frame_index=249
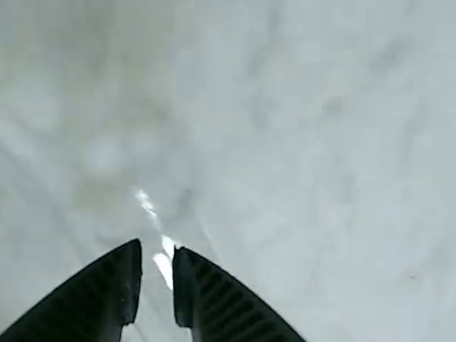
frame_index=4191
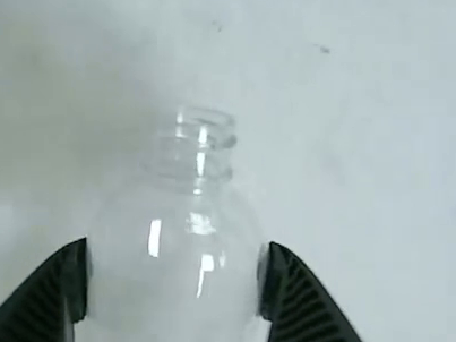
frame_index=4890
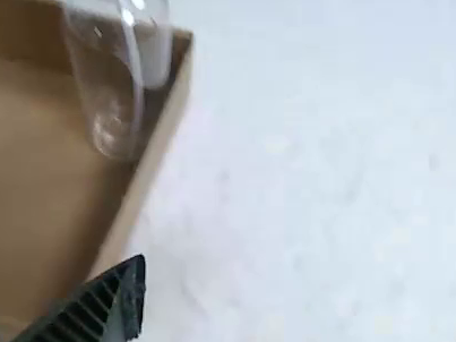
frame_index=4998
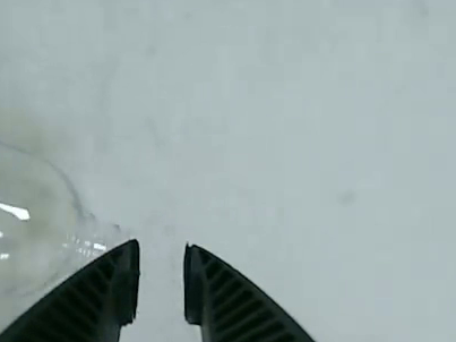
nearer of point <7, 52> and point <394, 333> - point <7, 52>
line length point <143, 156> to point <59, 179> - 0.03 m
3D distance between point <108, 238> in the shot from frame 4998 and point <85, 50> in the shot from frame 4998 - 0.06 m
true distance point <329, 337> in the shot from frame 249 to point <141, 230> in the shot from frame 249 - 0.09 m
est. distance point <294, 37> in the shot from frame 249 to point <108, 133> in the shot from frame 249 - 0.07 m
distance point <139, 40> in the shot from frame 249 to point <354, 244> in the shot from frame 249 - 0.10 m
